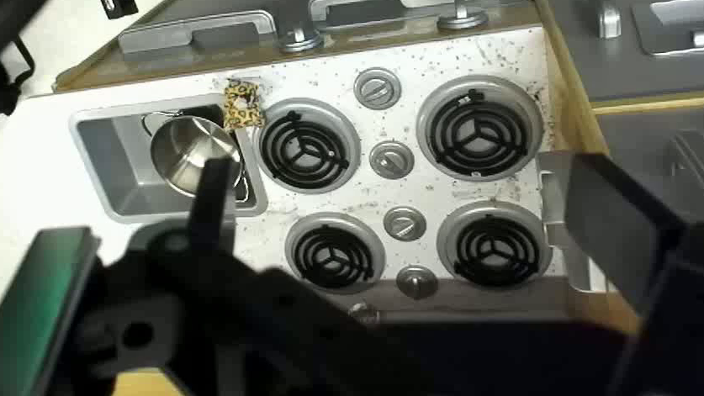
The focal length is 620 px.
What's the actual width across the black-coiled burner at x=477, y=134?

Maybe 11 centimeters.

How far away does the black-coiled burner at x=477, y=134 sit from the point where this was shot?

The depth is 68 centimeters.

